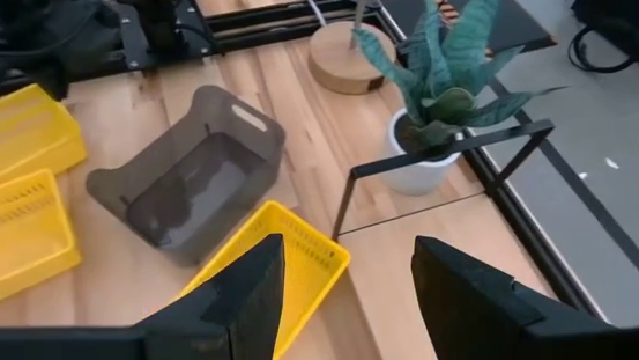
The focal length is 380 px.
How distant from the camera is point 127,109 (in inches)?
21.82

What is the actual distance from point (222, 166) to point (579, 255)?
4.857 ft

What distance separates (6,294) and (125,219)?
0.136 meters

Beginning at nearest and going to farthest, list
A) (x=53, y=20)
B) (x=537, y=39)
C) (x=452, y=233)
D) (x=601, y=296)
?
(x=53, y=20) < (x=452, y=233) < (x=601, y=296) < (x=537, y=39)

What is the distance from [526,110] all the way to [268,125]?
174.0cm

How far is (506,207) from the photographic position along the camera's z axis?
489 mm

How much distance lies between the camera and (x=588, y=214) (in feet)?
5.003

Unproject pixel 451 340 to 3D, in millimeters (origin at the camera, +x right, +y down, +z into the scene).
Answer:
(29, 36, 83)

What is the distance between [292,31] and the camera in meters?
0.654

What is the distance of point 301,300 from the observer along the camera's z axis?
424mm

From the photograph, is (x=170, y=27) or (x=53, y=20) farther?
(x=170, y=27)

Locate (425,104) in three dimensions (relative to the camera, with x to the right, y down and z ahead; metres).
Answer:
(0.104, -0.074, 0.369)

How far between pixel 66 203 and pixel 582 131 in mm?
2046

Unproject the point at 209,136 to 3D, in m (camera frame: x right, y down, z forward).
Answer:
(-0.157, -0.062, 0.536)

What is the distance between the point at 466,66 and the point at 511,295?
0.381 meters

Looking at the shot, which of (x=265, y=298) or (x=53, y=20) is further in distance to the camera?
(x=53, y=20)

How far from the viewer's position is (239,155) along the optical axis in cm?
52.2

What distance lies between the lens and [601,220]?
1.510m

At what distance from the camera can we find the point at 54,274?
0.418 metres

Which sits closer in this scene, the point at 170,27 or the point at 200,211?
the point at 200,211

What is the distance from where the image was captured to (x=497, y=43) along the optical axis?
6.820ft

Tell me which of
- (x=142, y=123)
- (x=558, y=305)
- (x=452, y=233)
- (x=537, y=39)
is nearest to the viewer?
(x=558, y=305)

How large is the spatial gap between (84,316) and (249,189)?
0.222 m
